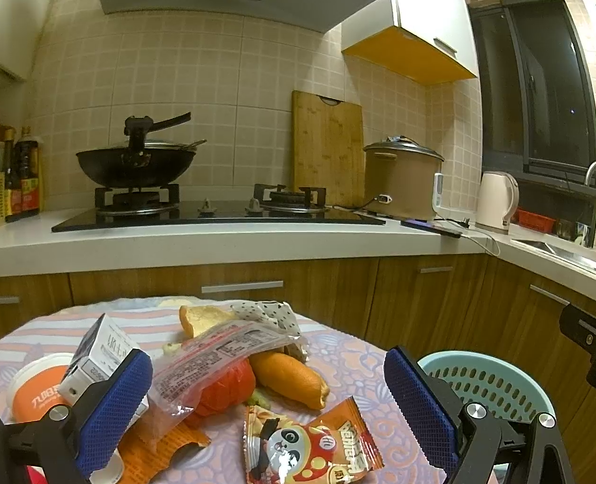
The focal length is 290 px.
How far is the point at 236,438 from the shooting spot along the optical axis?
0.196m

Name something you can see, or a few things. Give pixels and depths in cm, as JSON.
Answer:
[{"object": "snack packet", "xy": [307, 454], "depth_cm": 16.7}, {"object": "carton", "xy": [104, 359], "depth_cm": 15.3}]

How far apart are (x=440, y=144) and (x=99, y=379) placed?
1.532 meters

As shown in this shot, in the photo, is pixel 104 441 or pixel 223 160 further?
pixel 223 160

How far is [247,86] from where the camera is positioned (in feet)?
3.136

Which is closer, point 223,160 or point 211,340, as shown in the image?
point 211,340

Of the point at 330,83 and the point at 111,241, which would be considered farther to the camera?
the point at 330,83

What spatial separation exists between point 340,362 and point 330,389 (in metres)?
0.054

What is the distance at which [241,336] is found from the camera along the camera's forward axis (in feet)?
0.741

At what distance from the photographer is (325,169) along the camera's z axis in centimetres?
109.5

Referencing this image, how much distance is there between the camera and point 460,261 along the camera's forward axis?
2.455 ft

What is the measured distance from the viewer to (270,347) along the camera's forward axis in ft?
0.674

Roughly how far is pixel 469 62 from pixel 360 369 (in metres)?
1.364

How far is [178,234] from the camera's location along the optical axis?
0.414 metres

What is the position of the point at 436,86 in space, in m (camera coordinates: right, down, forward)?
(0.732, -0.821, 1.234)

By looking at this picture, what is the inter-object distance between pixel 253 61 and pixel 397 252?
864 millimetres

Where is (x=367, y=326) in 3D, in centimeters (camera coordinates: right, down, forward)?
(16.4, 19.2, 64.6)

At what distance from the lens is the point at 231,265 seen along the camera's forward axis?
0.474 metres
